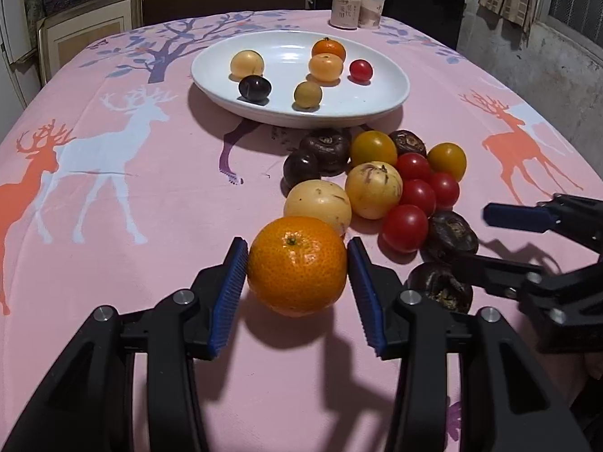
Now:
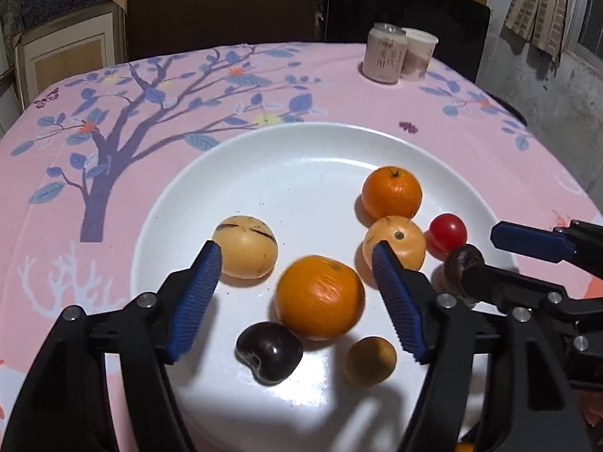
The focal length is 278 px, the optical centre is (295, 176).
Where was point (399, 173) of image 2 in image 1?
[329, 39]
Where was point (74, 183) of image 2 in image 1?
[139, 68]
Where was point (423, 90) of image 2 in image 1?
[376, 33]
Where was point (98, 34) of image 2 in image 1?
[117, 17]
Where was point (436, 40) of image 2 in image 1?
out of view
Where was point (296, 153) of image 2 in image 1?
[277, 44]
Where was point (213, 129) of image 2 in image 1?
hidden
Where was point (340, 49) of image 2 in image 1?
[317, 12]
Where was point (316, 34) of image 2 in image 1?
hidden
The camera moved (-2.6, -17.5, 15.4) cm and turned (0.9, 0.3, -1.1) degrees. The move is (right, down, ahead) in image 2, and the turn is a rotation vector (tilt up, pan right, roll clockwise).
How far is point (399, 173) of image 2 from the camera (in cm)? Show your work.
Same point in image 1: (329, 39)
Lens distortion: too large to triangulate
Estimated depth ~ 18.9 cm
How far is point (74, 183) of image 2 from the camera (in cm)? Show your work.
Same point in image 1: (139, 68)
Lens distortion: too large to triangulate
Estimated depth ~ 20.7 cm
